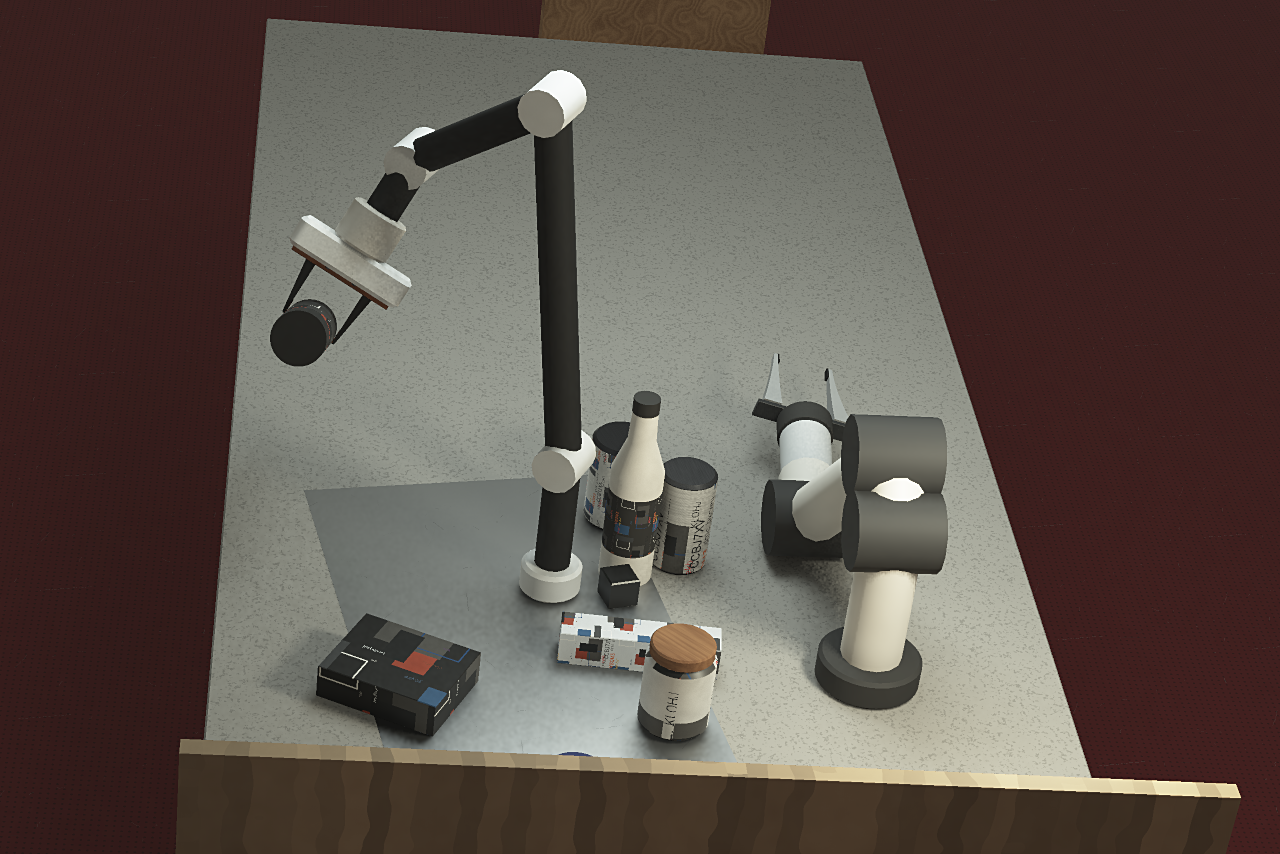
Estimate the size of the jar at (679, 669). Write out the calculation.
Physical span ≈ 12.1 cm
Edge pixels: (669, 740), (686, 624)
Span in pixels = √((686 - 669)² + (740 - 624)²) = 117 px
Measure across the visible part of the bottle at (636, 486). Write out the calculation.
Physical span ≈ 5.8 cm
Edge pixels: (609, 483), (662, 490)
Span in pixels = √((662 - 609)² + (490 - 483)²) = 53 px
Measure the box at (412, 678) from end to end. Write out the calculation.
Physical span ≈ 14.6 cm
Edge pixels: (332, 650), (464, 697)
Span in pixels = √((464 - 332)² + (697 - 650)²) = 140 px
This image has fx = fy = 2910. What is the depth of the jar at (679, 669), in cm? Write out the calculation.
Distance from the camera = focal length · physical span / span in pixels = 2910 · 12.1 / 117 = 300.9 cm
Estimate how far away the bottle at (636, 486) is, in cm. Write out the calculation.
Distance from the camera = focal length · physical span / span in pixels = 2910 · 5.8 / 53 = 318.5 cm
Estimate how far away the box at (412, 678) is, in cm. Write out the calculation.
Distance from the camera = focal length · physical span / span in pixels = 2910 · 14.6 / 140 = 303.5 cm
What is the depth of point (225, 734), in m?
2.96
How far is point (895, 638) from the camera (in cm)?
309.5
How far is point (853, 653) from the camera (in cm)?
311.0
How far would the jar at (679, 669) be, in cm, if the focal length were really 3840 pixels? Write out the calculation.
Distance from the camera = focal length · physical span / span in pixels = 3840 · 12.1 / 117 = 397.1 cm
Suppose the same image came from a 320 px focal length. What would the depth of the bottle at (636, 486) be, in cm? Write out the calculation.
Distance from the camera = focal length · physical span / span in pixels = 320 · 5.8 / 53 = 35.0 cm
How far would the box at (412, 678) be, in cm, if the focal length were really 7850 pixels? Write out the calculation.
Distance from the camera = focal length · physical span / span in pixels = 7850 · 14.6 / 140 = 818.6 cm
